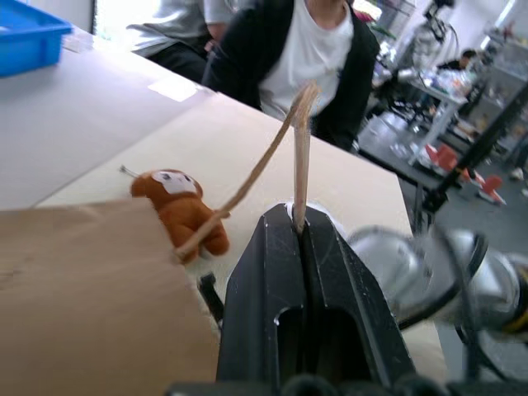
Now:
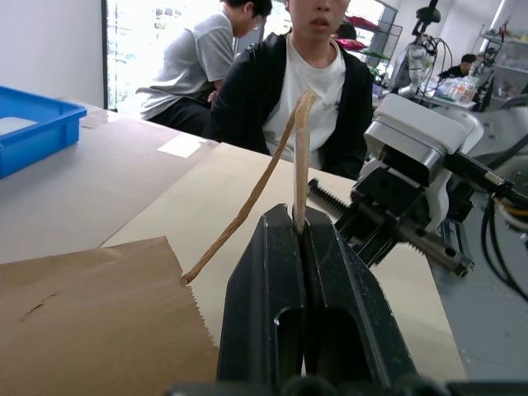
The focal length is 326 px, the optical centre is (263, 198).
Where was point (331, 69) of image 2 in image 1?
[338, 32]
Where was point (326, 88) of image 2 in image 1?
[330, 52]
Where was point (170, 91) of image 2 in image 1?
[164, 31]
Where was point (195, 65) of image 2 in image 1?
[193, 5]
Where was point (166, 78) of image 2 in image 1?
[161, 15]
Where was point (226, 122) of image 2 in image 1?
[222, 73]
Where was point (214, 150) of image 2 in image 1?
[210, 98]
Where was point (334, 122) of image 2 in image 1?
[334, 89]
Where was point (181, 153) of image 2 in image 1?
[173, 96]
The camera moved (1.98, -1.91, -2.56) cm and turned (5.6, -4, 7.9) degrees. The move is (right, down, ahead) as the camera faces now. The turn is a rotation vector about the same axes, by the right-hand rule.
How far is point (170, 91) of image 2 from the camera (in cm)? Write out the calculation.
In image 1: (164, 31)
Lens distortion: small
Without the rotation = (164, 31) rotated by (-5.6, 4, -7.9) degrees = (173, 85)
Parallax in y = 85 - 91 = -6 px, too small to triangulate
Estimated depth ≈ 130.8 cm
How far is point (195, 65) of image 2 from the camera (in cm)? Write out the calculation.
In image 1: (193, 5)
Lens distortion: small
Without the rotation = (193, 5) rotated by (-5.6, 4, -7.9) degrees = (197, 57)
Parallax in y = 57 - 65 = -8 px, too small to triangulate
Estimated depth ≈ 128.3 cm
